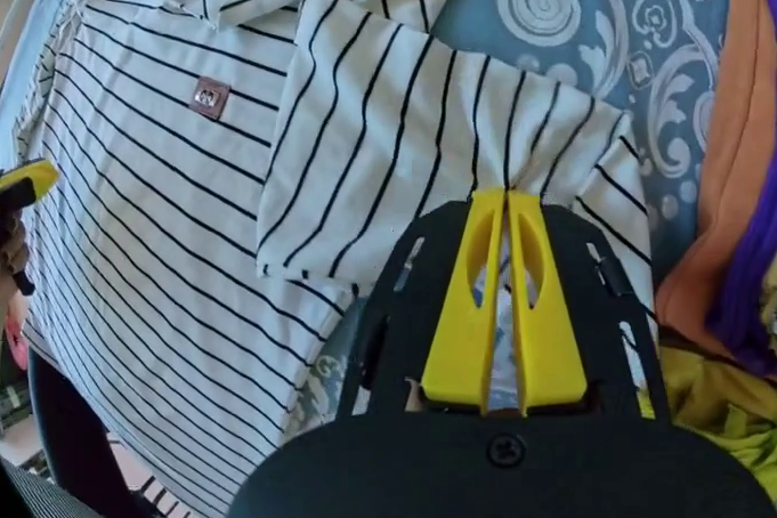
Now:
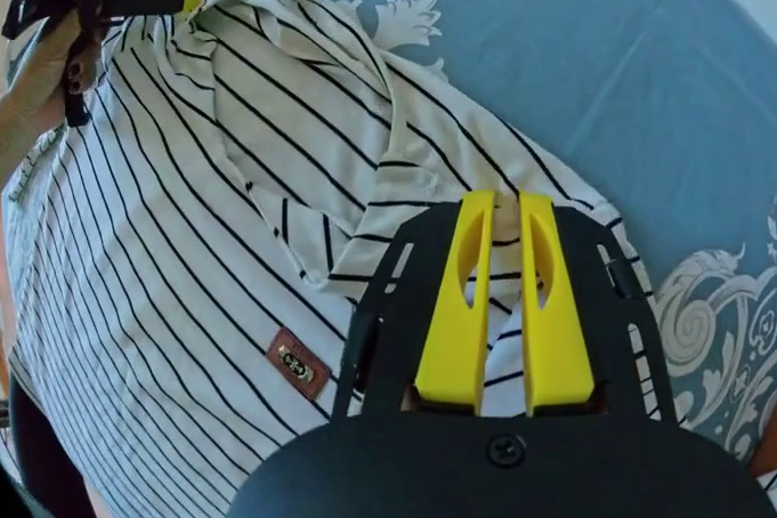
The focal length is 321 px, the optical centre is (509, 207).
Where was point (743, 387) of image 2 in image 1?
[647, 75]
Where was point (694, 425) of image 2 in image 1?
[591, 106]
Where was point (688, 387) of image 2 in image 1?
[563, 59]
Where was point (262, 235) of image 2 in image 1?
[195, 28]
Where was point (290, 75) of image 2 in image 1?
out of view
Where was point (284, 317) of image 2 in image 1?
[204, 71]
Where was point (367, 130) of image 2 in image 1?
out of view
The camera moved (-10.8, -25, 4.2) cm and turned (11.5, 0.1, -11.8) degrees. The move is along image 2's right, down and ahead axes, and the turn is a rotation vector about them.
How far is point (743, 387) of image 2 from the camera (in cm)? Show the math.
In image 1: (647, 75)
Lens distortion: too large to triangulate
Depth by eye ≈ 27.8 cm
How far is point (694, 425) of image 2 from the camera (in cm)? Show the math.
In image 1: (591, 106)
Lens distortion: too large to triangulate
Depth by eye ≈ 26.3 cm
